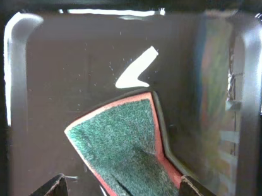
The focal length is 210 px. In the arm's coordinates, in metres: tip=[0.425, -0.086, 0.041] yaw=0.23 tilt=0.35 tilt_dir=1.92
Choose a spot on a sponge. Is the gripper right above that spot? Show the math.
Sponge: at (123, 136)
Where the gripper would land: (123, 169)
Error right in the picture ≈ 0.000 m
Error up in the picture ≈ 0.019 m
Picture right, in the arm's axes = (cos(yaw), sin(yaw)) = (cos(0.23), sin(0.23)) = (0.974, 0.228)
Picture up, in the arm's axes = (-sin(yaw), cos(yaw)) = (-0.228, 0.974)
Move = error right × picture right + error up × picture up = 0.000 × (0.974, 0.228) + 0.019 × (-0.228, 0.974) = (-0.004, 0.019) m
Target = tip + move = (0.425, -0.086) + (-0.004, 0.019) = (0.421, -0.067) m
Length of the move = √((-0.004)² + 0.019²) = 0.019 m
Lined up (within 0.02 m)? 0.019 < 0.02, so yes
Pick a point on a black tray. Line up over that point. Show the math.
Black tray: at (67, 75)
Where the gripper would land: (123, 169)
Error right in the picture ≈ -0.039 m
Error up in the picture ≈ 0.056 m
Picture right, in the arm's axes = (cos(yaw), sin(yaw)) = (cos(0.23), sin(0.23)) = (0.974, 0.228)
Picture up, in the arm's axes = (-sin(yaw), cos(yaw)) = (-0.228, 0.974)
Move = error right × picture right + error up × picture up = -0.039 × (0.974, 0.228) + 0.056 × (-0.228, 0.974) = (-0.051, 0.046) m
Target = tip + move = (0.425, -0.086) + (-0.051, 0.046) = (0.374, -0.040) m
Length of the move = √((-0.051)² + 0.046²) = 0.069 m
Already lined up (within 0.02 m)? 0.069 ≥ 0.02, so no
